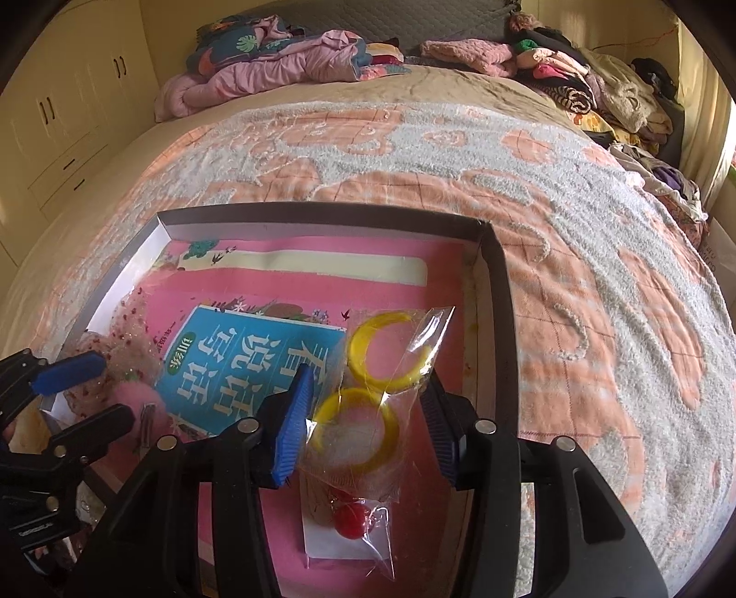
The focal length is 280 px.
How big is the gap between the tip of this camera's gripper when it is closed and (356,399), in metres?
0.022

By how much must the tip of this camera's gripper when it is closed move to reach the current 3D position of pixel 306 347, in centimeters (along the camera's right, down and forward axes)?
(-3.5, -1.0, 2.9)

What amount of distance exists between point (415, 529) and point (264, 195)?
307 millimetres

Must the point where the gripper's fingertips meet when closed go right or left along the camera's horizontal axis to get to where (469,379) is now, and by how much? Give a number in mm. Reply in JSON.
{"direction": "right", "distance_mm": 55}

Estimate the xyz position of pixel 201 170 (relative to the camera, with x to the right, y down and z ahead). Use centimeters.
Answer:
(-25.6, -20.5, 35.3)

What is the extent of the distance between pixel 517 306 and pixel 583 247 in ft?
0.381

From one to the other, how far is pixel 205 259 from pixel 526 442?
0.836ft

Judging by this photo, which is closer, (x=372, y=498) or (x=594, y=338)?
(x=372, y=498)

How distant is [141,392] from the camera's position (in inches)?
4.50

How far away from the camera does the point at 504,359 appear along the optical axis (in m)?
0.117

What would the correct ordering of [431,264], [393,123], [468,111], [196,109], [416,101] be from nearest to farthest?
[431,264], [393,123], [468,111], [416,101], [196,109]

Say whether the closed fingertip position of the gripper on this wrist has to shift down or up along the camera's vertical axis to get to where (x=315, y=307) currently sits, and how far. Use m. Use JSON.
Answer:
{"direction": "up", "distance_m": 0.033}

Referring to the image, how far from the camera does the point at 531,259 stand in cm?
19.1

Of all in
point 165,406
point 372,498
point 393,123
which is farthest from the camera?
point 393,123

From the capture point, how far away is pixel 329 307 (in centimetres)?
17.7

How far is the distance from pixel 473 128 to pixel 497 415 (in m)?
0.447

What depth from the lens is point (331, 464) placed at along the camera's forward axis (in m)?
0.105

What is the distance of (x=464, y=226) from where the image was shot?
0.570 feet

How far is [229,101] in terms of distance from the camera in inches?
34.72

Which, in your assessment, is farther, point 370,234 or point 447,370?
point 370,234

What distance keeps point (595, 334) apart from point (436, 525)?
15.7cm

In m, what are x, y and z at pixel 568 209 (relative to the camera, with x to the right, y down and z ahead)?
(0.219, -0.099, 0.235)

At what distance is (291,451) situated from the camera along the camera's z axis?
0.078m

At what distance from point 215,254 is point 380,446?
0.204 m

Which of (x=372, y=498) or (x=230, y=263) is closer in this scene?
(x=372, y=498)

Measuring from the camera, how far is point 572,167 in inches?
12.02

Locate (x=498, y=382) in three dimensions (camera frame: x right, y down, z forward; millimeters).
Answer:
(61, 37, 116)
